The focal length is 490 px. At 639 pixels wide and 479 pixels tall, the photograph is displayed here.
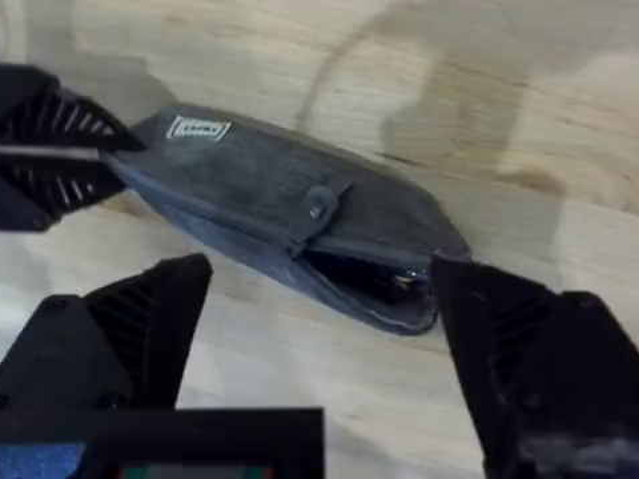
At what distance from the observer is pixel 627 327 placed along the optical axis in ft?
1.107

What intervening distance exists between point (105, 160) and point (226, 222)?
8.3 centimetres

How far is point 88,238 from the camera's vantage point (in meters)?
0.387

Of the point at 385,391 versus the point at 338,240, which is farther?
the point at 385,391

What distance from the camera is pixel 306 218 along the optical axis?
0.260 metres

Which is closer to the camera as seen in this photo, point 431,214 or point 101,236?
point 431,214

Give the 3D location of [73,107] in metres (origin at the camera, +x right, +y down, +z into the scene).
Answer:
(-0.135, -0.073, 0.265)

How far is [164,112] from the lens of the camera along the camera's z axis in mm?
327

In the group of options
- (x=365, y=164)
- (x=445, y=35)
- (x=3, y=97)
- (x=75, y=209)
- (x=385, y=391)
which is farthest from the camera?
(x=385, y=391)

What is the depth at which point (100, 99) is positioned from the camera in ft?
1.151

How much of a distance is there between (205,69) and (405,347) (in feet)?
0.813

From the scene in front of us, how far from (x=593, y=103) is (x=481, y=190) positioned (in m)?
0.084

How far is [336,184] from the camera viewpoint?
0.274m

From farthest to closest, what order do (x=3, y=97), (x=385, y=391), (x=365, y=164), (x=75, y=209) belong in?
(x=385, y=391) > (x=365, y=164) > (x=75, y=209) > (x=3, y=97)

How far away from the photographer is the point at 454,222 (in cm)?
33.5

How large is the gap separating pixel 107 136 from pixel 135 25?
10.3 centimetres

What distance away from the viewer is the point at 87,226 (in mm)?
384

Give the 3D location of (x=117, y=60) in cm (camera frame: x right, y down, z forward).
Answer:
(-14.2, -12.7, 34.0)

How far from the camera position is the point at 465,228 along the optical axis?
33.5cm

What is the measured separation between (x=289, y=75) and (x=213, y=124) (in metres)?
0.062

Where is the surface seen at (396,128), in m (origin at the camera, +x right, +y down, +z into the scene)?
(0.051, -0.074, 0.323)

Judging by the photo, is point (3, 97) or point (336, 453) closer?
point (3, 97)

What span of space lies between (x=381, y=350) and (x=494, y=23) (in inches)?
9.38
